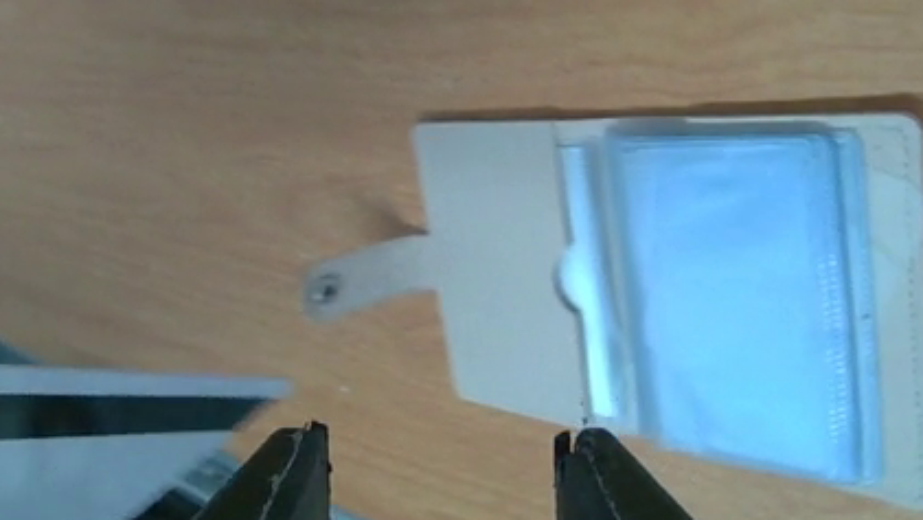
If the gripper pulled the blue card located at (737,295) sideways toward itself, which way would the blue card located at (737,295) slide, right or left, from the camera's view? Left
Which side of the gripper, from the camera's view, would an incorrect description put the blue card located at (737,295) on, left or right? Left
